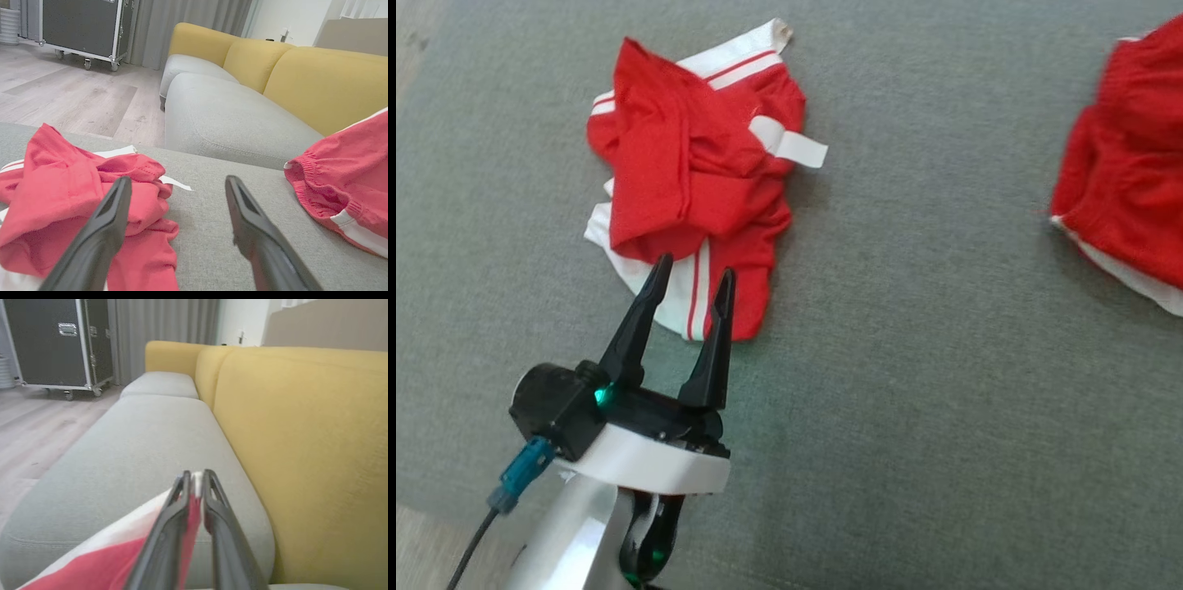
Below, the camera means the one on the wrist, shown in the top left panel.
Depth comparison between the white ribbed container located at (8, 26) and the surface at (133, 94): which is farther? white ribbed container located at (8, 26)
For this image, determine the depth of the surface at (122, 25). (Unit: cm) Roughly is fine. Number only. 249
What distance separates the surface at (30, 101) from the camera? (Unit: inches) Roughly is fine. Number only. 53
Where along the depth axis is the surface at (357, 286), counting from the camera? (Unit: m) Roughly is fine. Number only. 0.23
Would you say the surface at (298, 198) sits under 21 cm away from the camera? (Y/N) N
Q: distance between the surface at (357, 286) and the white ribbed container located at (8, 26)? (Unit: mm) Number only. 3338
